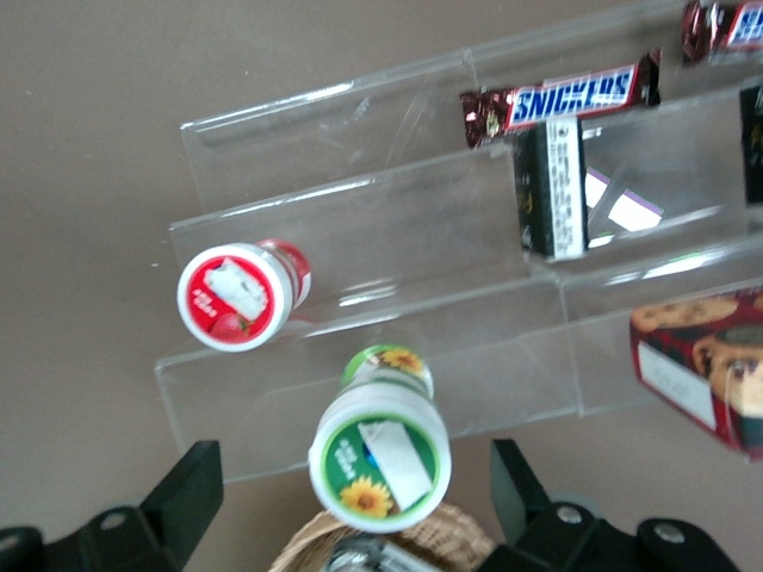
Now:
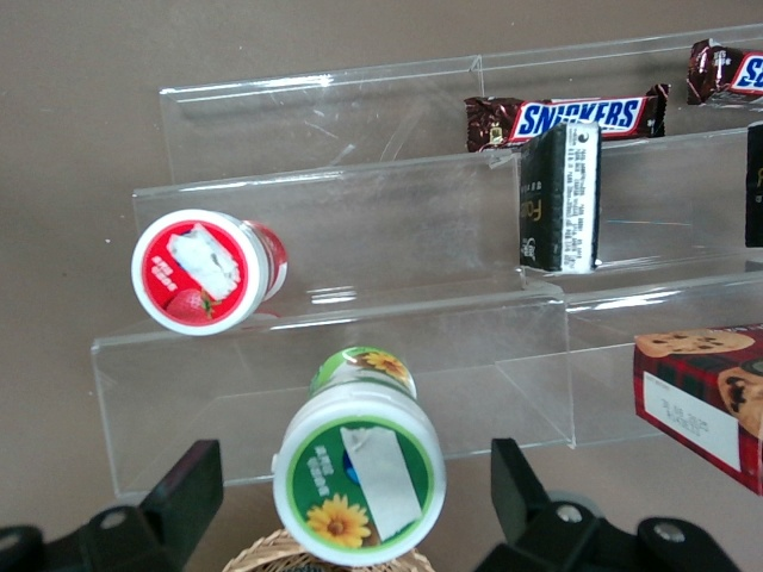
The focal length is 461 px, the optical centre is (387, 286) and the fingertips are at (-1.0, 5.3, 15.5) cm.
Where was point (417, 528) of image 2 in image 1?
[431, 499]
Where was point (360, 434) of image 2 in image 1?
[374, 428]
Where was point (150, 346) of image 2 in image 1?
[202, 362]
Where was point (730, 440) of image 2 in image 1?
[706, 403]
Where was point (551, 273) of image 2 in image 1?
[546, 260]
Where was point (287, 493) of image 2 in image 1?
[322, 479]
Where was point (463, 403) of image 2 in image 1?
[475, 385]
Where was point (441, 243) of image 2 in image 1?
[448, 238]
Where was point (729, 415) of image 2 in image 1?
[703, 382]
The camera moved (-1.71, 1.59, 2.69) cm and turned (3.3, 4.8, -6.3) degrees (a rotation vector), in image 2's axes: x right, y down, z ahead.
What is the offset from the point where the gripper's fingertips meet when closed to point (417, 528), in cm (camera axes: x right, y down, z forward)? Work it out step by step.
In image 1: (431, 499)
Lens distortion: small
Corrected for the turn = (431, 499) rotated by (-3.3, -4.8, 6.3) degrees = (367, 533)
Parallax in x = 367 - 417 = -50 px
Pixels from centre = 367 - 387 = -20 px
Depth = (focal length * move right - pixels from centre * move ahead) / parallax = (461 * (-1.71) - (-20) * 2.69) / (-50) = (-788.31 - (-53.8)) / (-50) = -734.51 / (-50) = 14.7 cm
Right of the camera = (x - centre x) * depth / focal length = (417 - 387) * 14.7 / 461 = 1.0 cm
Down from the camera = (y - centre y) * depth / focal length = (528 - 286) * 14.7 / 461 = 7.7 cm
Offset = (right, down, depth) - fingertips = (1.0, 7.7, 14.7) - (-1.0, 5.3, 15.5) = (2.0, 2.4, -0.8) cm
Between the fingers? no
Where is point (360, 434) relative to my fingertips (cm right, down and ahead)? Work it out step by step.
In image 1: (374, 428)
Lens distortion: small
Corrected for the turn = (374, 428) rotated by (-3.3, -4.8, 6.3) degrees = (317, 454)
Parallax in x = 317 - 360 = -43 px
Pixels from centre = 317 - 387 = -70 px
Depth = (focal length * move right - pixels from centre * move ahead) / parallax = (461 * (-1.71) - (-70) * 2.69) / (-43) = (-788.31 - (-188.3)) / (-43) = -600.01 / (-43) = 14.0 cm
Right of the camera = (x - centre x) * depth / focal length = (360 - 387) * 14.0 / 461 = -0.8 cm
Down from the camera = (y - centre y) * depth / focal length = (434 - 286) * 14.0 / 461 = 4.5 cm
Offset = (right, down, depth) - fingertips = (-0.8, 4.5, 14.0) - (-1.0, 5.3, 15.5) = (0.2, -0.8, -1.5) cm
Between the fingers? yes
